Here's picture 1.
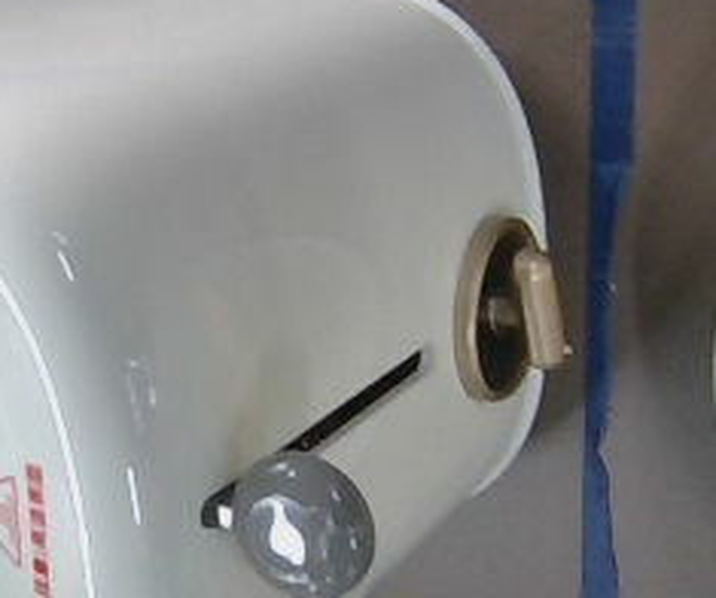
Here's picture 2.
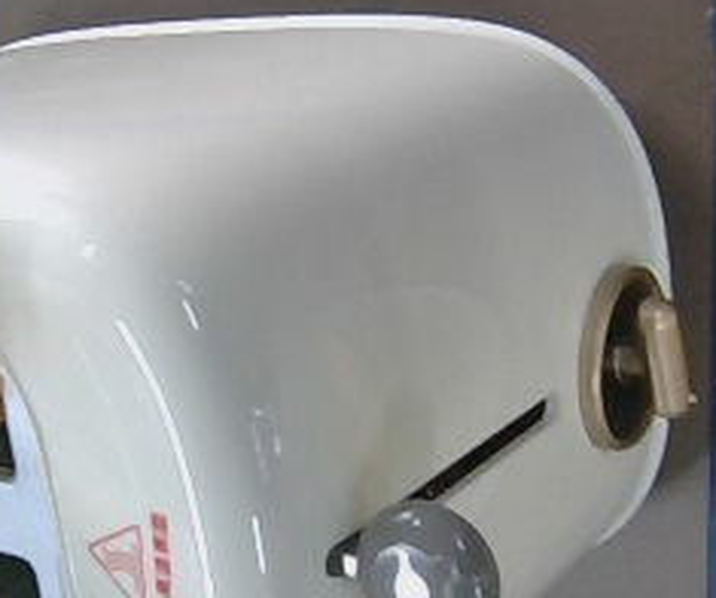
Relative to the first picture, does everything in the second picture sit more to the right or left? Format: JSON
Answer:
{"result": "right"}
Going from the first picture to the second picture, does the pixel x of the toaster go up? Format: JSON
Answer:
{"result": "yes"}
